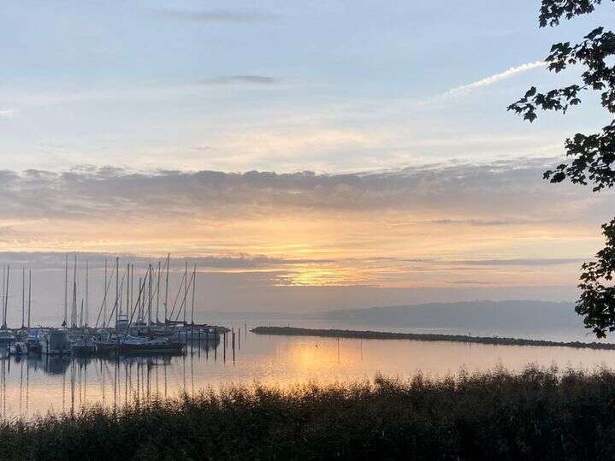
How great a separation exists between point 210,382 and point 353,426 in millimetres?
42422

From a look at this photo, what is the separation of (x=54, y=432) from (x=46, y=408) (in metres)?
26.7

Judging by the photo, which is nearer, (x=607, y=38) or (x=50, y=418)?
(x=607, y=38)

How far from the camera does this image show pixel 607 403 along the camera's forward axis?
1836cm

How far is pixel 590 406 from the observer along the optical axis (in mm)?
18234

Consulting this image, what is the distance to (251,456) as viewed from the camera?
14.6m

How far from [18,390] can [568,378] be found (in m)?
43.5

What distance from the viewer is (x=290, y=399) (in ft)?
59.1

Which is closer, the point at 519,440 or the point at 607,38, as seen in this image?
the point at 607,38

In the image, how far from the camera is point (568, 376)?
78.2 feet

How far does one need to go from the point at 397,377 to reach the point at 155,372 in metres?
50.4

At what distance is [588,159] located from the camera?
33.9 feet

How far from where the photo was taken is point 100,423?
55.4 feet

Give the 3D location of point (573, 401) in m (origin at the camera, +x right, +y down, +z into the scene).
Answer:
(6.54, 4.21, 18.21)

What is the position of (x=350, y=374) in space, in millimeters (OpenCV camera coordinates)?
(3720, 12514, 64285)

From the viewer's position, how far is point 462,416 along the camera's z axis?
16.8 metres

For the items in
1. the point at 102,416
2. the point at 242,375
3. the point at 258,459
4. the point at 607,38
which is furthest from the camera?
the point at 242,375

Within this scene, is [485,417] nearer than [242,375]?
Yes

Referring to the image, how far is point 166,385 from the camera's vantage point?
55440 millimetres

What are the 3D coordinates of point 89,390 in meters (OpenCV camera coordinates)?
(-15.47, 11.34, 52.18)

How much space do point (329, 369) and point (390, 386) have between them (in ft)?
168

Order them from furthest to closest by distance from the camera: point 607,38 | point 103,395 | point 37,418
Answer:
point 103,395
point 37,418
point 607,38

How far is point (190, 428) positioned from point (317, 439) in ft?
9.47
